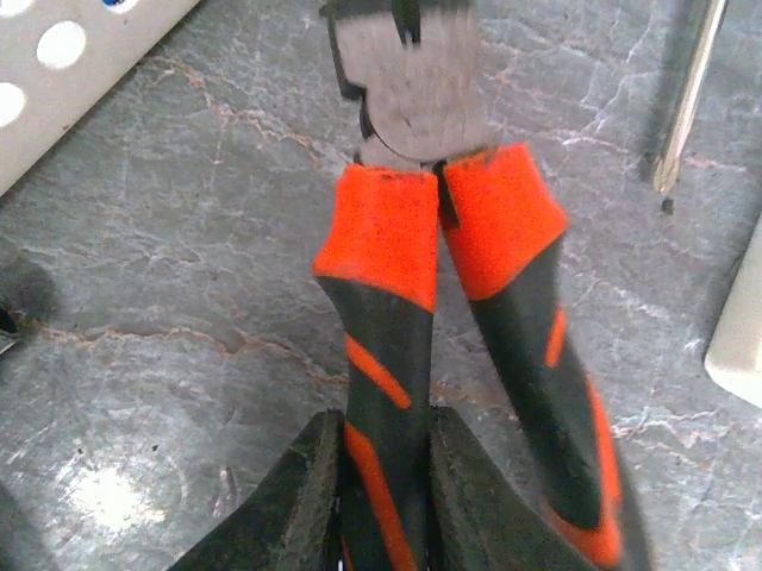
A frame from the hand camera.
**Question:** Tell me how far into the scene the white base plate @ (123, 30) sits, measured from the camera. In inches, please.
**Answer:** I'd say 3.8 inches.

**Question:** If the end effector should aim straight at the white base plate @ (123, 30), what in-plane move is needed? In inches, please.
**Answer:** I'd say 2.2 inches to the left and 3.1 inches up.

